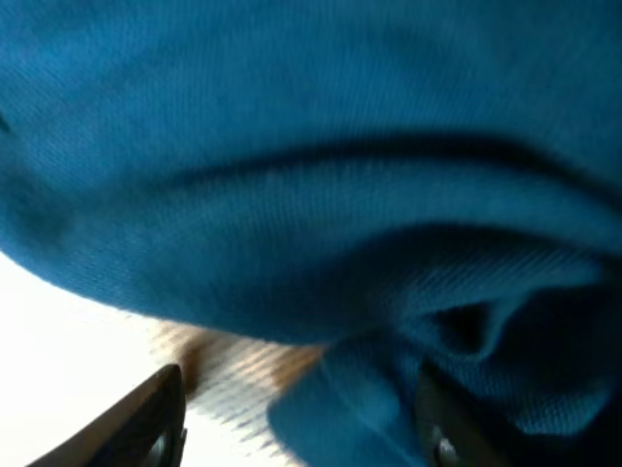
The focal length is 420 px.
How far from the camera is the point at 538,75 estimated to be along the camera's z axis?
0.08m

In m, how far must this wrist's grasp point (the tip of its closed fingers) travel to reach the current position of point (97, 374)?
0.05

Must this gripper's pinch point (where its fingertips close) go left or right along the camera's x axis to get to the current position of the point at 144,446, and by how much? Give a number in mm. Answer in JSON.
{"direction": "left", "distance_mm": 28}

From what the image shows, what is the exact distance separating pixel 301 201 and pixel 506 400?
2.17 inches

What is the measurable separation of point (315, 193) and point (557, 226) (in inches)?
1.83

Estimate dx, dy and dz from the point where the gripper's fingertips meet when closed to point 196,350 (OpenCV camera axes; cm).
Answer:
(-2.6, -0.7, 0.3)

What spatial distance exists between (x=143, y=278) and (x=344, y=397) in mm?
48

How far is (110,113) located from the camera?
8.0 cm

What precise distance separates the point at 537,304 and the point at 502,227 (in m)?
0.02

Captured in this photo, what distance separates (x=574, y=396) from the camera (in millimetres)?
79

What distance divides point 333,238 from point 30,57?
0.222 ft

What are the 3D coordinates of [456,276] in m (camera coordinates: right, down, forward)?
(0.027, 0.008, 0.078)

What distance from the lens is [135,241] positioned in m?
0.08

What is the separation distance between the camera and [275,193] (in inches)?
3.13

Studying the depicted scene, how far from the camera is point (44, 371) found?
0.320 feet

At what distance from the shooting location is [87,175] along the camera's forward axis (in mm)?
82

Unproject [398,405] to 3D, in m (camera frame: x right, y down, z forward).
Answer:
(0.018, 0.036, 0.088)

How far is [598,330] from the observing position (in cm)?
8.3

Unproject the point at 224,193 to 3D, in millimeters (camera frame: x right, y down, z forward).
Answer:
(-16, -8, 80)

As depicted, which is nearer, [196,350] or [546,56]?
[546,56]

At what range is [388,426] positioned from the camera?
8.8 cm

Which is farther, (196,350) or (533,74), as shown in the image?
(196,350)
